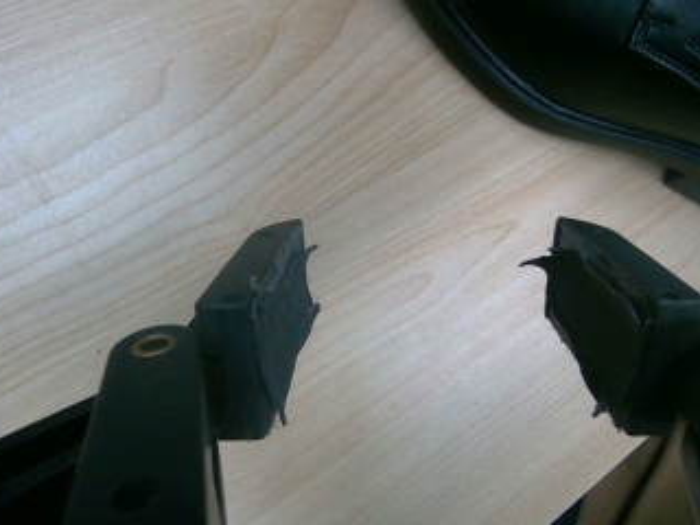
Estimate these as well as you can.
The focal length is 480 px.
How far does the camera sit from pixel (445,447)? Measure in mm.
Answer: 202 millimeters
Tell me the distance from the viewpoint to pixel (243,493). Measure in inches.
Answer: 7.4 inches
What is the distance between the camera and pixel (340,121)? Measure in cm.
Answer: 20.7 centimeters
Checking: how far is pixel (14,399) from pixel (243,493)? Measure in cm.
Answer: 8.9 centimeters
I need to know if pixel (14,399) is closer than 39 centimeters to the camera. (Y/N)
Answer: Y
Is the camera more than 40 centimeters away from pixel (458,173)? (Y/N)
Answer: N
